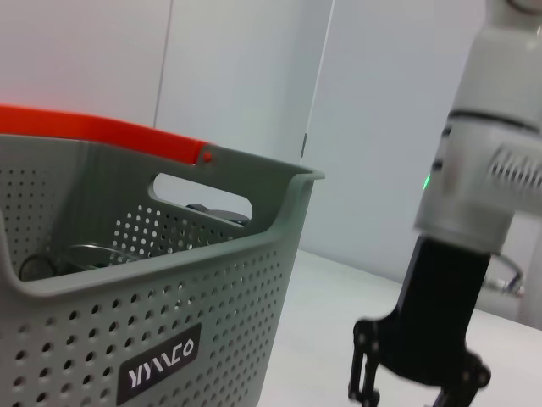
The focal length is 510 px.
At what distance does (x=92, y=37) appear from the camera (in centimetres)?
47.9

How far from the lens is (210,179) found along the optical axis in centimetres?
45.1

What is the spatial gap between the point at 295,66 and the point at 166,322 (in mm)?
648

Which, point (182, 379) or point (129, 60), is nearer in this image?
point (182, 379)

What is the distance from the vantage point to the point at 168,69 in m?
0.572

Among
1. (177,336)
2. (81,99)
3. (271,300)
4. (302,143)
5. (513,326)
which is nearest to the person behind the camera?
(177,336)

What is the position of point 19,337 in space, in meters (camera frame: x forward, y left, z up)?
(0.179, 0.084, -0.045)

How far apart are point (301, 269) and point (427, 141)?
28.5 centimetres

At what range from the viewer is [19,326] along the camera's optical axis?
0.581 feet

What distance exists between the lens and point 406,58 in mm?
823

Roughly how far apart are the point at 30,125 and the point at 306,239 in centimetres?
56.9

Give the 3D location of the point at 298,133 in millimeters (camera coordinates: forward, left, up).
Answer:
(886, -57, 126)

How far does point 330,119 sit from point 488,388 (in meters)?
0.505

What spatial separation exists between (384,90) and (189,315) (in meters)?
0.671

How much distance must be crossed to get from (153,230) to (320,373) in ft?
0.668

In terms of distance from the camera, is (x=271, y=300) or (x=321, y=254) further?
(x=321, y=254)

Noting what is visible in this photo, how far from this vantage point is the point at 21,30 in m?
0.421

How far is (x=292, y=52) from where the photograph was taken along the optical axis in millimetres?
803

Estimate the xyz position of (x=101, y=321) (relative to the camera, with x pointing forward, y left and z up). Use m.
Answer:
(0.209, 0.066, -0.046)

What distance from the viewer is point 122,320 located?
0.219 meters

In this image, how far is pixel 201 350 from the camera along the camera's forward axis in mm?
281

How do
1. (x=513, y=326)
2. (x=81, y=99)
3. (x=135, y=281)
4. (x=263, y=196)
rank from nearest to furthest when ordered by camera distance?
(x=135, y=281)
(x=263, y=196)
(x=81, y=99)
(x=513, y=326)

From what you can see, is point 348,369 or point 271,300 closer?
point 271,300
